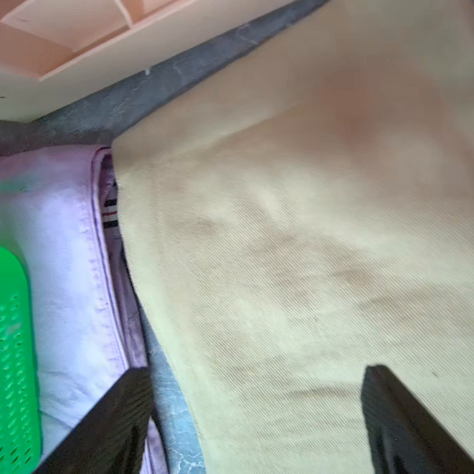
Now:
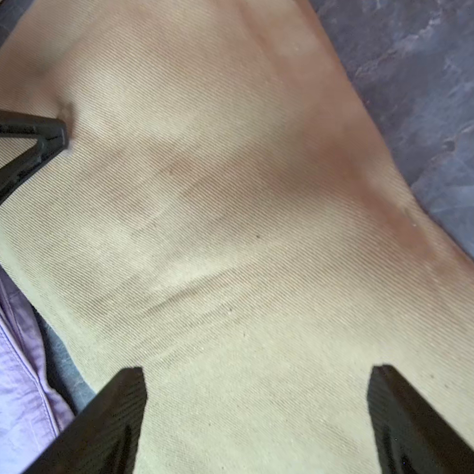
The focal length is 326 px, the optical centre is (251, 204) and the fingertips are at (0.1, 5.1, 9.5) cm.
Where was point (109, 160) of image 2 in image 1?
[279, 243]
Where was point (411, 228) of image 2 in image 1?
out of view
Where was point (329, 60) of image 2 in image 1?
out of view
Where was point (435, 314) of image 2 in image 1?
out of view
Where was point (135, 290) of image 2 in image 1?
[277, 369]
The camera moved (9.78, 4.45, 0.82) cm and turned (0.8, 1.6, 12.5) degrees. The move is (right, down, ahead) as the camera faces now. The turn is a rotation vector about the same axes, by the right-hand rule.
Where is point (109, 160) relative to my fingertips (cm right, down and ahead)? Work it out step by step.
In image 1: (279, 243)
Lens distortion: small
With the camera's turn undone = (279, 243) rotated by (-0.8, -1.6, -12.5) degrees = (278, 241)
Disparity in x = 278 - 109 = 169 px
Pixels from centre = 278 - 251 = 27 px
Depth = (focal length * move right - pixels from centre * move ahead) / disparity = (326 * 9.78 - 27 * 0.82) / 169 = (3188.28 - 22.14) / 169 = 3166.14 / 169 = 18.7 cm
Right of the camera: about -8.2 cm
Down from the camera: about -2.3 cm
From the fingertips = (right, down, depth) - fingertips = (-8.2, -2.3, 18.7) - (0.1, 5.1, 9.5) = (-8.3, -7.4, 9.2) cm
Would closing now pinch that exact spot? no
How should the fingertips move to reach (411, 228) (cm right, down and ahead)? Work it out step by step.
In image 1: out of view, so can't triangulate
Depth: about 14.8 cm
Right of the camera = (x - centre x) * depth / focal length = (411 - 251) * 14.8 / 326 = 7.3 cm
Down from the camera = (y - centre y) * depth / focal length = (228 - 204) * 14.8 / 326 = 1.1 cm
From the fingertips = (right, down, depth) - fingertips = (7.3, 1.1, 14.8) - (0.1, 5.1, 9.5) = (7.2, -4.0, 5.3) cm
Would closing now pinch that exact spot? no
